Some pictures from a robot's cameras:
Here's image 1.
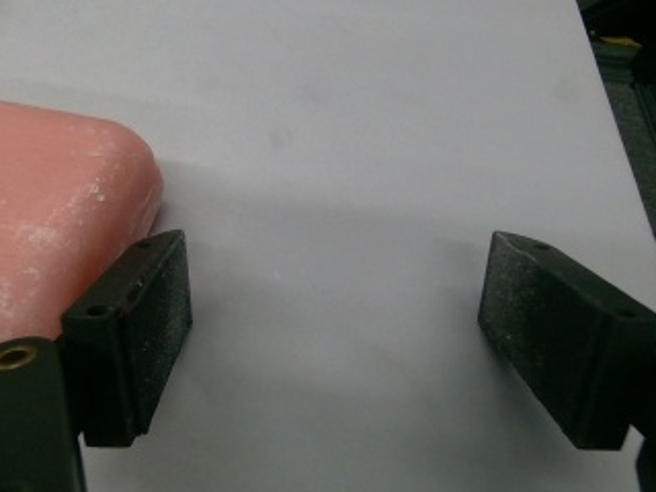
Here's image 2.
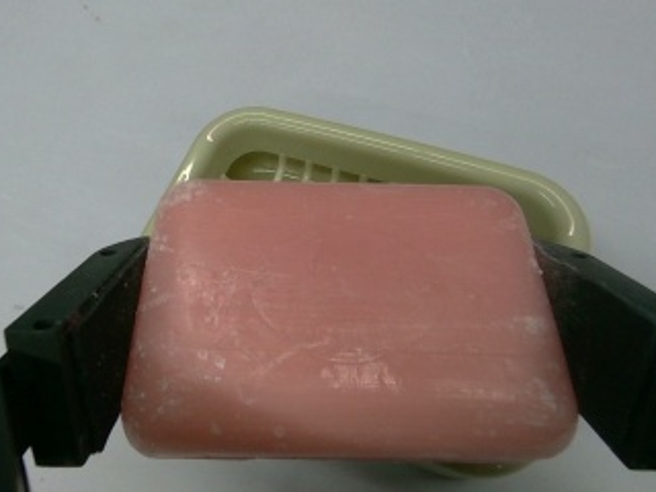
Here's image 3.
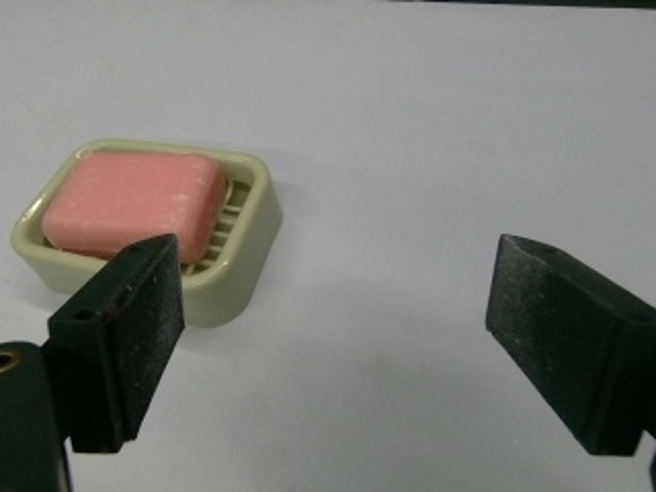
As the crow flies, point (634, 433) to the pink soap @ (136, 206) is 7.5 in.
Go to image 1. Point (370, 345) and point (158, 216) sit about 2.5 in from each other.
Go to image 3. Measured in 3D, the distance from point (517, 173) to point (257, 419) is 7.3 in.
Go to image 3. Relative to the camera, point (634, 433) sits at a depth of 2.9 in.
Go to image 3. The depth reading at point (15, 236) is 8.2 in.
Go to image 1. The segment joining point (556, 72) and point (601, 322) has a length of 4.5 in.
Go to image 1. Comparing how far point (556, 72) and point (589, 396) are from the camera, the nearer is point (589, 396).
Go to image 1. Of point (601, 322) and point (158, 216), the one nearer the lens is point (601, 322).
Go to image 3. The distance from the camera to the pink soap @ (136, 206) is 7.8 in.
